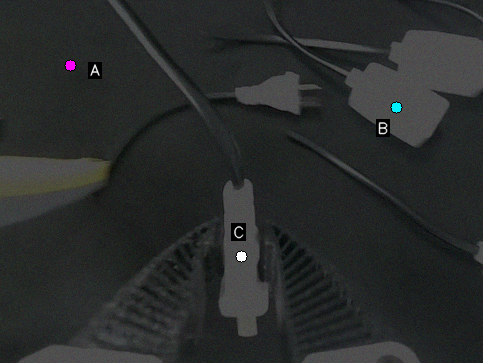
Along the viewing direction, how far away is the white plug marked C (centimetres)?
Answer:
12.4
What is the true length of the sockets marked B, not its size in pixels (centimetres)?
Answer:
6.5
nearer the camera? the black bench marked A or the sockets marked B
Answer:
sockets
